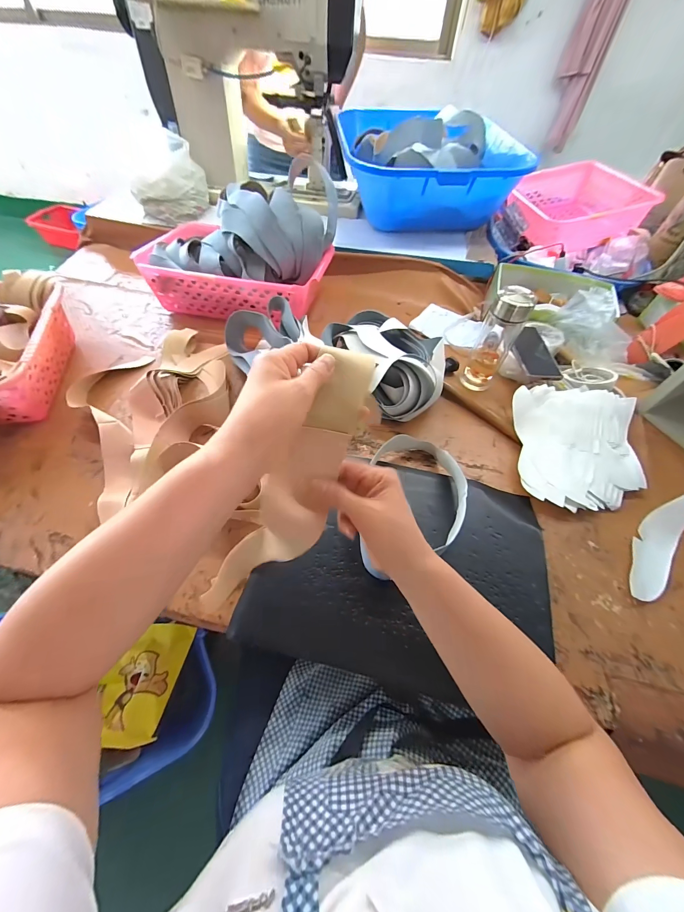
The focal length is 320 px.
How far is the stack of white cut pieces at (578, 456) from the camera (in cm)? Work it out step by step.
Endpoints: (517, 467), (642, 467)
Real size ≈ 23.1 cm
Size in pixels = 642 − 517 = 125 px
Depth = focal length × real size / size in pixels = 320 × 23.1 / 125 = 59.1 cm
